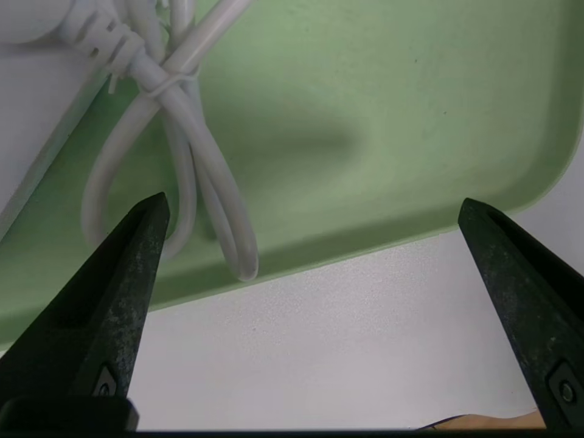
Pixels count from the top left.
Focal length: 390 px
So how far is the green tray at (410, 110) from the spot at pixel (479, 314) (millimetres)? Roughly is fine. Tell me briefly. Straight line: 128 millimetres.
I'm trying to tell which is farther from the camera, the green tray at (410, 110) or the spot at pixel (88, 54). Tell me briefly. Looks like the green tray at (410, 110).
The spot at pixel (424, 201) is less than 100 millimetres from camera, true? No
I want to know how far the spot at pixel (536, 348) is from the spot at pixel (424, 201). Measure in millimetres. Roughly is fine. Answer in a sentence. I'd say 101 millimetres.
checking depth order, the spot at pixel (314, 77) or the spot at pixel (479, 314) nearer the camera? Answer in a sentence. The spot at pixel (314, 77) is closest.
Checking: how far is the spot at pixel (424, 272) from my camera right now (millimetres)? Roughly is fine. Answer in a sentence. I'd estimate 199 millimetres.
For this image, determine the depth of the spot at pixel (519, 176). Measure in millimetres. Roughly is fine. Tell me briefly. Around 191 millimetres.
